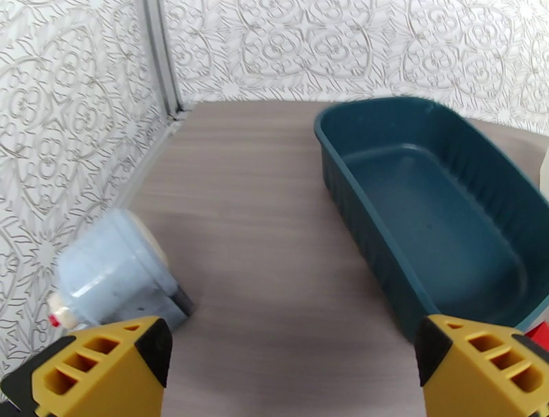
Query: Operator question: is the dark teal tub at (442,216) on the right of the gripper?
Result: Yes.
Query: What's the distance to the dark teal tub at (442,216) from the camera position?
Result: 24.0 centimetres.
